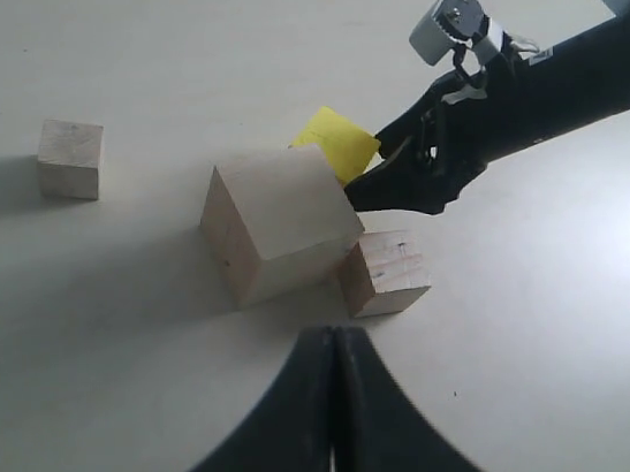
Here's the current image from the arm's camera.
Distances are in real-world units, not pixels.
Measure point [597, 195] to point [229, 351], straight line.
Approx. 43.7 centimeters
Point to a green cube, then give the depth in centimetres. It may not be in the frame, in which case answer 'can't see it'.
can't see it
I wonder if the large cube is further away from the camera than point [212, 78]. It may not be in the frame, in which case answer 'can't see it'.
No
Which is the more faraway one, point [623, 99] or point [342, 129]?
Point [342, 129]
